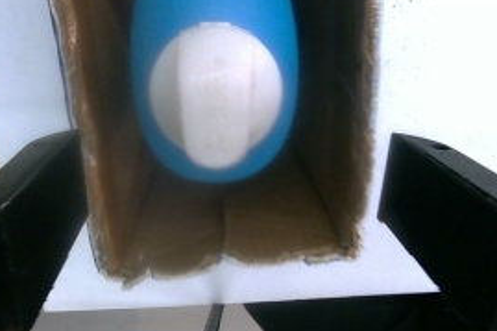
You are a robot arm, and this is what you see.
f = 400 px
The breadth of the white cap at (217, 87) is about 3.2 cm.
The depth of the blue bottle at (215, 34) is 9.2 cm.
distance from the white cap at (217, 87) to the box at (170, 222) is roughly 9.7 cm
